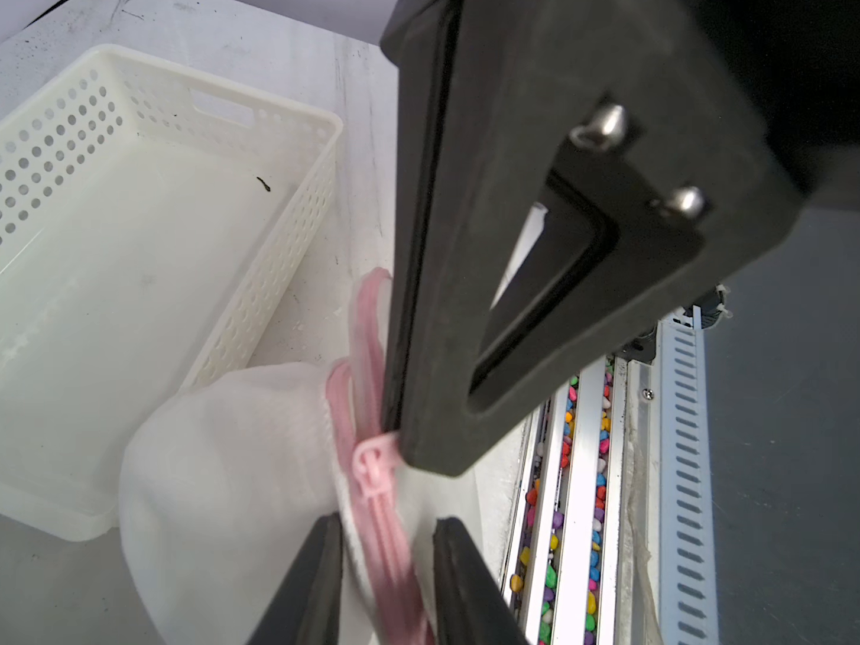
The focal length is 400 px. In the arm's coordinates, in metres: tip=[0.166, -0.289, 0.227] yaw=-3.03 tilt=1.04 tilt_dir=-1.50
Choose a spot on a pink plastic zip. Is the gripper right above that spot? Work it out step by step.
Pink plastic zip: pixel (375, 463)
Going straight down, the gripper lands at: (394, 538)
Gap right in the image ≈ -0.006 m
Gap up in the image ≈ 0.011 m
Image right, in the arm's axes = (cos(yaw), sin(yaw)) = (cos(-3.03), sin(-3.03)) = (-0.994, -0.111)
Image up, in the arm's axes = (-sin(yaw), cos(yaw)) = (0.111, -0.994)
Move = gap right × image right + gap up × image up = -0.006 × (-0.994, -0.111) + 0.011 × (0.111, -0.994) = (0.007, -0.010) m
Goal = tip + move = (0.166, -0.289) + (0.007, -0.010) = (0.173, -0.299) m
Length of the move = √(0.007² + (-0.010)²) = 0.012 m
Lined up (within 0.02 m)? 0.012 < 0.02, so yes
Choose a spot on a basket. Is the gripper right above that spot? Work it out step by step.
Basket: pixel (278, 259)
Going straight down, the gripper lands at: (394, 538)
Gap right in the image ≈ -0.083 m
Gap up in the image ≈ 0.199 m
Image right, in the arm's axes = (cos(yaw), sin(yaw)) = (cos(-3.03), sin(-3.03)) = (-0.994, -0.111)
Image up, in the arm's axes = (-sin(yaw), cos(yaw)) = (0.111, -0.994)
Move = gap right × image right + gap up × image up = -0.083 × (-0.994, -0.111) + 0.199 × (0.111, -0.994) = (0.105, -0.189) m
Goal = tip + move = (0.166, -0.289) + (0.105, -0.189) = (0.271, -0.478) m
Length of the move = √(0.105² + (-0.189)²) = 0.216 m
Lined up (within 0.02 m)? 0.216 ≥ 0.02, so no
